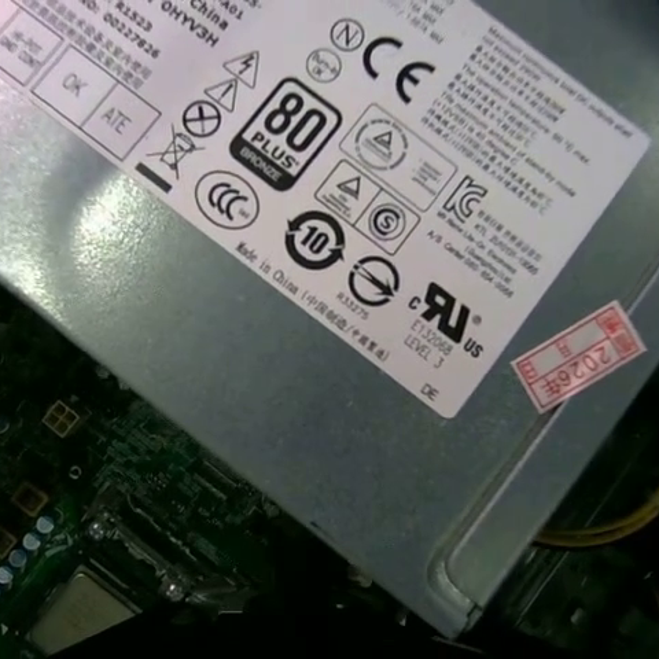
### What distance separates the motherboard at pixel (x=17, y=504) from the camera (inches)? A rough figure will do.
8

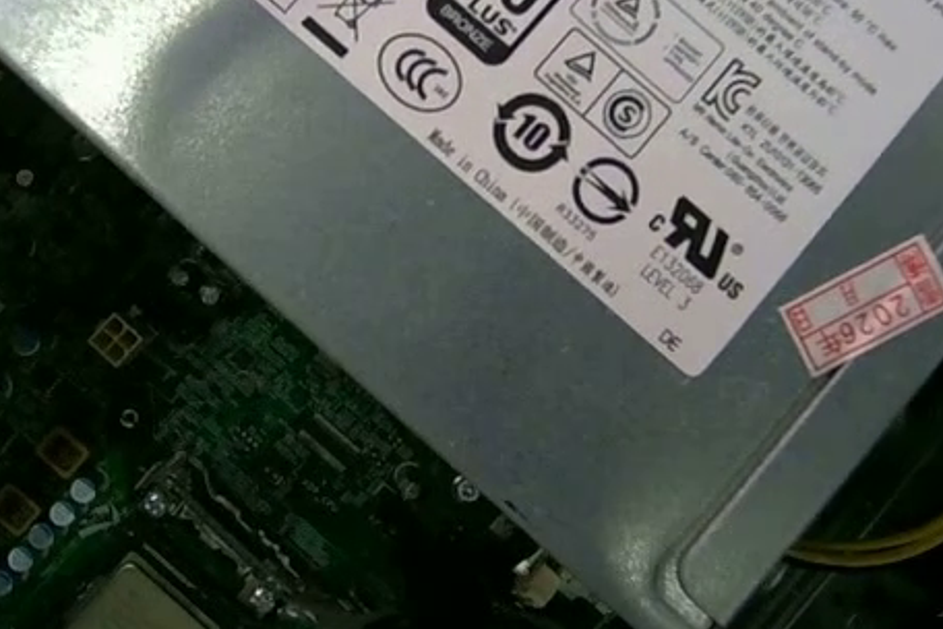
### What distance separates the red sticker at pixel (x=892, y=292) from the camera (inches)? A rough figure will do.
3

